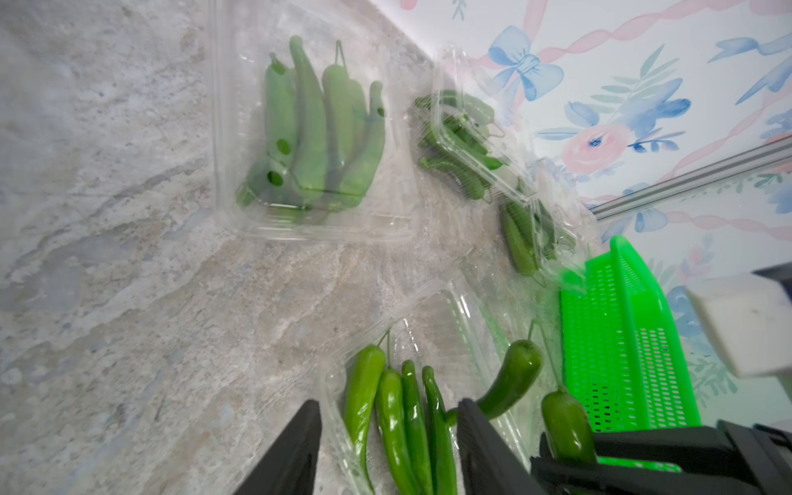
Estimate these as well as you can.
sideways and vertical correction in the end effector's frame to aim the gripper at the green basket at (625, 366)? right 11.3 in, down 7.1 in
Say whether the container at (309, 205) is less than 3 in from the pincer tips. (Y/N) N
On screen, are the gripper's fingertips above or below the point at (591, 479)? above
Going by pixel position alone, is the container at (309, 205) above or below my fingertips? above
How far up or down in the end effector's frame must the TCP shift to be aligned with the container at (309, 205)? up 1.2 in
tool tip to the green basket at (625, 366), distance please 15.1 in
